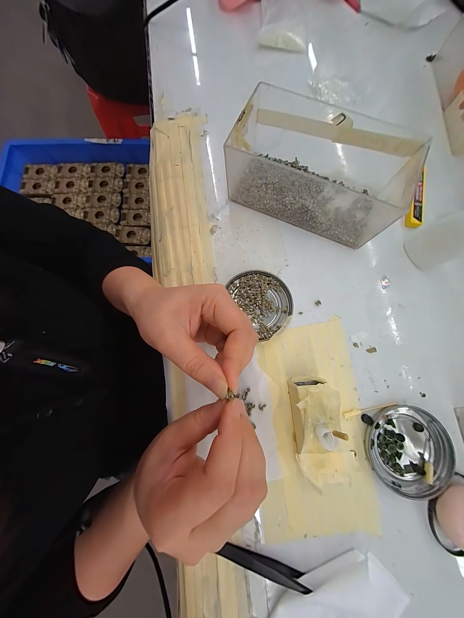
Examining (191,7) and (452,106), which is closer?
(452,106)

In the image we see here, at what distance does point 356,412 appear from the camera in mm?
204

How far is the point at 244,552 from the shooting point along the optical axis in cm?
18.0

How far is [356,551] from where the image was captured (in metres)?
0.181

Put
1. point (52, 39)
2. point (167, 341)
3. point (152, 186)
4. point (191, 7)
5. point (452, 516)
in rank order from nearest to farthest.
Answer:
point (167, 341) → point (452, 516) → point (152, 186) → point (191, 7) → point (52, 39)

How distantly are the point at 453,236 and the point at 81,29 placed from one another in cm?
97.9

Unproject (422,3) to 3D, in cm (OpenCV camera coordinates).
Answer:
(28.5, -45.8, 29.7)

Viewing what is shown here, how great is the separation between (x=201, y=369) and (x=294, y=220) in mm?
207

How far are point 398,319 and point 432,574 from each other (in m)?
0.236

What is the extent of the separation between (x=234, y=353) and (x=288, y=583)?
21.1 centimetres

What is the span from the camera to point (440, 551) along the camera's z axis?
0.601 ft

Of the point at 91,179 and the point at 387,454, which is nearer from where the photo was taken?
the point at 387,454

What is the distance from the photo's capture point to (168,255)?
0.236m

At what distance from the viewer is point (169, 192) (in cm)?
25.4

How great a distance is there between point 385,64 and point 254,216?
1.061 feet

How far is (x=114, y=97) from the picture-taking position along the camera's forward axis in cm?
65.7

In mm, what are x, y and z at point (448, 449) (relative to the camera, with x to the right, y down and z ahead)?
(212, 138, 194)

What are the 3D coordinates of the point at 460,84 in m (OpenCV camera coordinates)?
(0.301, -0.296, 0.261)

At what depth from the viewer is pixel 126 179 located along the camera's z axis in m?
0.582

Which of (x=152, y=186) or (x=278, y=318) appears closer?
(x=278, y=318)

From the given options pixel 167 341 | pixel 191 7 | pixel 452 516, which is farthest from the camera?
pixel 191 7

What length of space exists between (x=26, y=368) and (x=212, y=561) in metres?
0.232

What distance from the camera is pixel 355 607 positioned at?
163 mm
